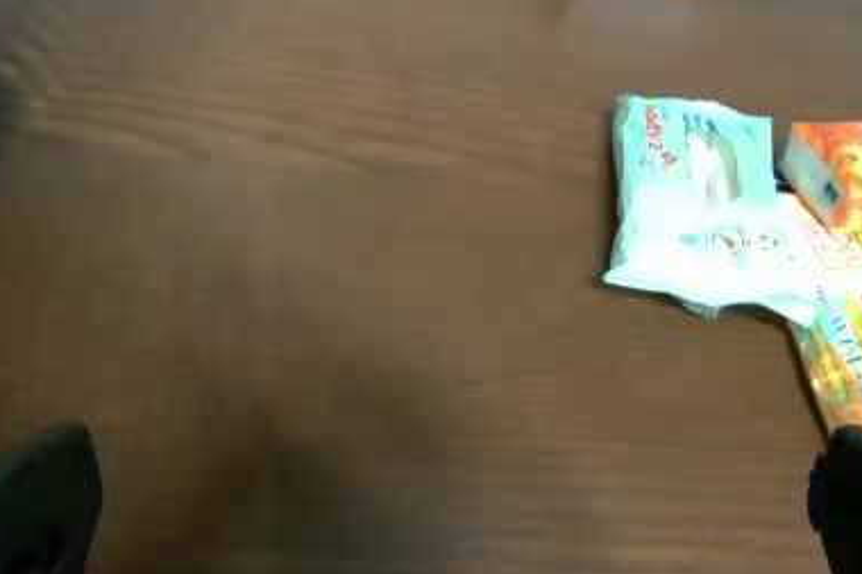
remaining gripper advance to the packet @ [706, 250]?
0.185 m
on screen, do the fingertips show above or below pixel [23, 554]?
above
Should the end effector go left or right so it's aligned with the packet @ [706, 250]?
right
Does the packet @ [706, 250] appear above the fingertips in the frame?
yes
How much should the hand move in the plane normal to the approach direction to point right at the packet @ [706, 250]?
0.102 m right, 0.071 m down
